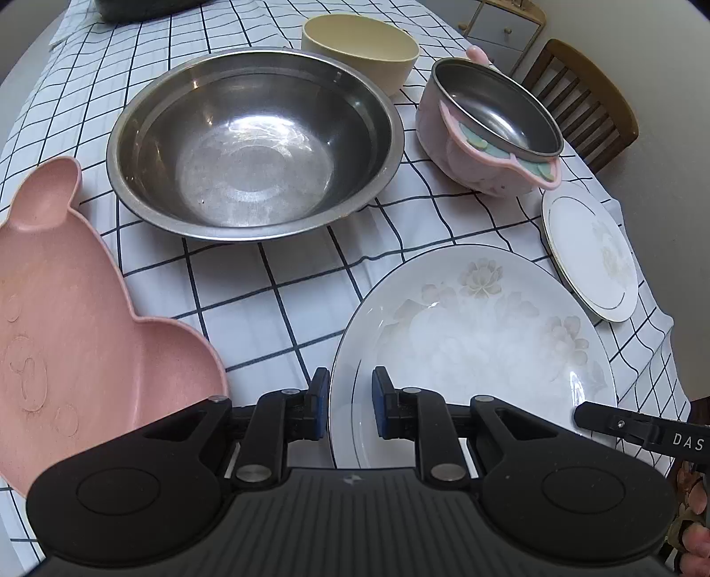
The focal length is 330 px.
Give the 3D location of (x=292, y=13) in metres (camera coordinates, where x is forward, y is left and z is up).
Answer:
(0.332, 0.082, 0.393)

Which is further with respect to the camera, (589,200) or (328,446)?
(589,200)

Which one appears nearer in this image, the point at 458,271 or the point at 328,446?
the point at 328,446

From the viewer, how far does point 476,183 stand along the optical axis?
0.225m

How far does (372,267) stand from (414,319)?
4.7cm

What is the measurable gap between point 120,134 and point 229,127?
96mm

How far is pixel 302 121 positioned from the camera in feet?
0.779

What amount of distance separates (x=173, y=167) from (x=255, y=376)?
15.6cm

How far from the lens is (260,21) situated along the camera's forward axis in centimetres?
30.9

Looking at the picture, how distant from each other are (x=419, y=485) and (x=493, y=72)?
32.6 cm

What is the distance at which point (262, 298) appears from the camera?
0.618ft

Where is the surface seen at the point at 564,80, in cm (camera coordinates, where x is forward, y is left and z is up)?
(71.2, -67.0, 67.8)

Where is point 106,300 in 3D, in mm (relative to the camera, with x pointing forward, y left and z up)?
(150, 138, -2)

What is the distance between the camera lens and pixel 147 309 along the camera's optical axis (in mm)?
170

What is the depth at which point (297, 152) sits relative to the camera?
0.766 feet

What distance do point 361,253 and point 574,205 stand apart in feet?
0.846

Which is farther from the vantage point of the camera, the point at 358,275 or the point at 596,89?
the point at 596,89

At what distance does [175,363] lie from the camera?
14.7 cm

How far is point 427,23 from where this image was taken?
15.79 inches

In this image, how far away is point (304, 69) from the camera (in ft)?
0.709

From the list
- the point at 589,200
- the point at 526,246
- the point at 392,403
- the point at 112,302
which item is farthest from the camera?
the point at 589,200

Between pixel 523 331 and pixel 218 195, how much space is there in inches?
8.81

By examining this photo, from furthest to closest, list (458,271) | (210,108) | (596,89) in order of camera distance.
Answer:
1. (596,89)
2. (210,108)
3. (458,271)
